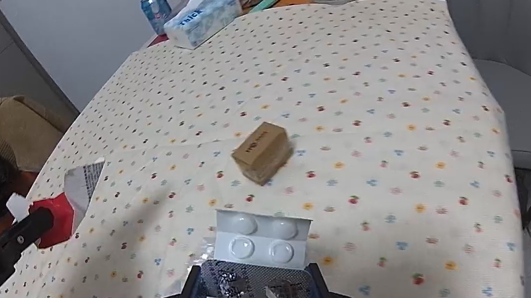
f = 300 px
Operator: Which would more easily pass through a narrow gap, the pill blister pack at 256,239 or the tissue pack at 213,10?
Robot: the pill blister pack
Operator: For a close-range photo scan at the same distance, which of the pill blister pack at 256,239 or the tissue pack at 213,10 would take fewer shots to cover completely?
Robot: the pill blister pack
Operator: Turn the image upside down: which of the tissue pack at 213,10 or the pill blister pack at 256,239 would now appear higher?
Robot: the pill blister pack
